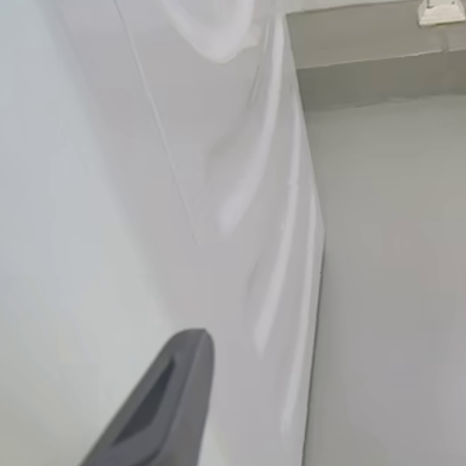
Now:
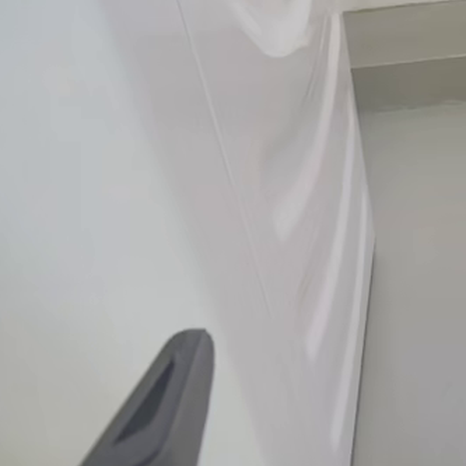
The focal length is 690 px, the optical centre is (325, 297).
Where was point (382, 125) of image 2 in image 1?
[329, 123]
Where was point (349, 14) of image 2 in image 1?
[293, 16]
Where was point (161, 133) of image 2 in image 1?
[110, 139]
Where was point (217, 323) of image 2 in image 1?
[168, 312]
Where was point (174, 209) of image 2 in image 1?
[123, 207]
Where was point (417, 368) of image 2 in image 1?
[367, 356]
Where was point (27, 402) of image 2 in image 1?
out of view
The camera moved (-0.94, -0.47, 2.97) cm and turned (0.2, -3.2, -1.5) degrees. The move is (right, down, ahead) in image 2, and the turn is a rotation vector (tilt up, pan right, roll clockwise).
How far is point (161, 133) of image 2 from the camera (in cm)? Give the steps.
In image 1: (110, 139)
Lens distortion: small
With the camera's turn undone = (110, 139) rotated by (-0.2, 3.2, 1.5) degrees = (156, 139)
Disparity in y = 139 − 133 = 6 px, too small to triangulate
Depth by eye ≈ 24.2 cm
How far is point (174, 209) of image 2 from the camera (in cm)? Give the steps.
In image 1: (123, 207)
Lens distortion: small
With the camera's turn undone = (123, 207) rotated by (-0.2, 3.2, 1.5) degrees = (167, 206)
Disparity in x = 167 − 174 = -7 px, too small to triangulate
Depth by eye ≈ 25.7 cm
